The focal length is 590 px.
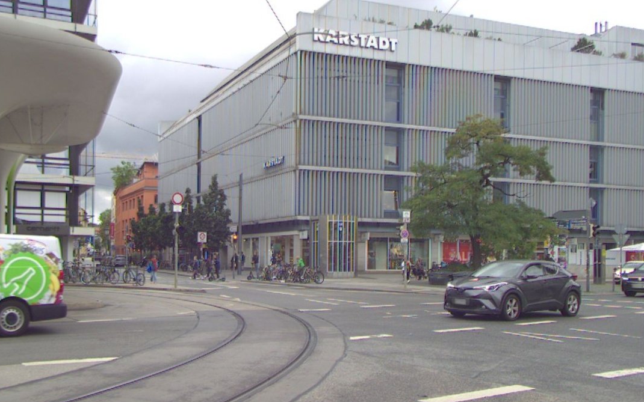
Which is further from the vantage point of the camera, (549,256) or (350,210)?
(350,210)

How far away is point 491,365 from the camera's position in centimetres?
822

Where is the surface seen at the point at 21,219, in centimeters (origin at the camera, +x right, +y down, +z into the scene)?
(-2149, 118, 3997)

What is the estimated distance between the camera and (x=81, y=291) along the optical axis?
36.0ft

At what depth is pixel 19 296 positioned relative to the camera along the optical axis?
10.1 meters

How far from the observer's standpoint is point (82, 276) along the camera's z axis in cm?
1101

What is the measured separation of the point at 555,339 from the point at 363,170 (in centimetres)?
4099

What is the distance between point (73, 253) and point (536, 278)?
11.9 meters

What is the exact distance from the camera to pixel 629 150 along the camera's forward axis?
6504 cm

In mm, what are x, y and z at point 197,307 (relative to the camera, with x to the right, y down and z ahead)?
(-3381, 2789, 15646)

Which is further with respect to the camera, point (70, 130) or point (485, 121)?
point (485, 121)

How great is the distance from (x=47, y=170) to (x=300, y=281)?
20.9 meters

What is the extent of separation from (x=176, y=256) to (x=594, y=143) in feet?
146

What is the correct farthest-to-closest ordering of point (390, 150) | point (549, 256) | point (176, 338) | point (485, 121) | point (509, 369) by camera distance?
point (390, 150) → point (549, 256) → point (485, 121) → point (176, 338) → point (509, 369)

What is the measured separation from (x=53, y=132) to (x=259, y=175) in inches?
1268

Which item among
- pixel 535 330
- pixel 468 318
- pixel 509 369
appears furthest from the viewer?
pixel 468 318

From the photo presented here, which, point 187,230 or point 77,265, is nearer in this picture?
point 77,265

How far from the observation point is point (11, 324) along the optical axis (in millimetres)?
10959

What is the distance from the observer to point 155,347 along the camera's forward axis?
863 centimetres

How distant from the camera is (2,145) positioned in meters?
18.4

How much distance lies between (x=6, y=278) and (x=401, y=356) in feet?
23.1

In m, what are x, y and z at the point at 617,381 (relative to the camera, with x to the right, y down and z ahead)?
(3.44, 2.06, 7.42)

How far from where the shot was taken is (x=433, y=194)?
114 feet
